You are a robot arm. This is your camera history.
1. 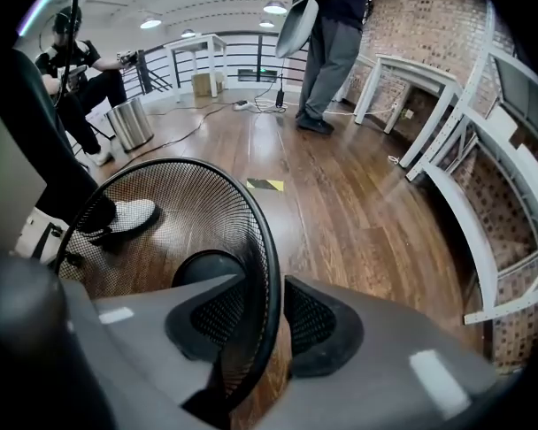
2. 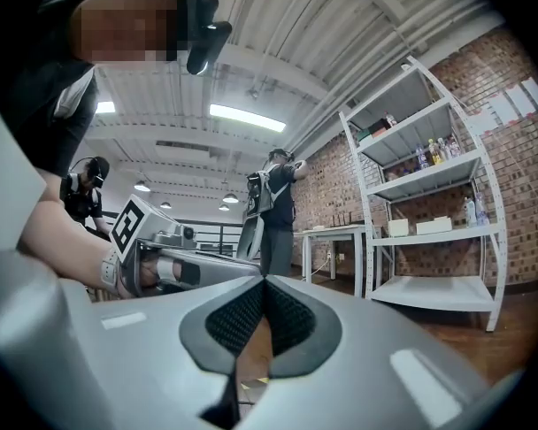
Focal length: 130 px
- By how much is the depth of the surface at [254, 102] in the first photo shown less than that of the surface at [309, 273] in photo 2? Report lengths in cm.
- 63.9 cm.
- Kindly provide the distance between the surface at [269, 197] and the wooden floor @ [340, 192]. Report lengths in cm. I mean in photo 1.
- 28.9 cm.
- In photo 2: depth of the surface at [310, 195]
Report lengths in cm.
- 263.4 cm.
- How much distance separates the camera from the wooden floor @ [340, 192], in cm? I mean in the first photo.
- 48.6 cm.
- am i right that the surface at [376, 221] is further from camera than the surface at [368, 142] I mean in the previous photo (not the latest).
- No.
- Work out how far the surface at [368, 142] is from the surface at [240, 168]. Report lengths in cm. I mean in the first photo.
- 103.1 cm.
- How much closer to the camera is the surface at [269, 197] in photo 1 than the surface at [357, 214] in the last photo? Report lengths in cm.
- 123.5 cm.
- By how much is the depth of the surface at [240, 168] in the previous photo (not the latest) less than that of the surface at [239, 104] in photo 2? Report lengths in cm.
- 135.6 cm.
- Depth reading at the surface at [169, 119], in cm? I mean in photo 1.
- 82.7 cm.
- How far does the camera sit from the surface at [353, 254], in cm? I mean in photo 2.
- 164.7 cm.
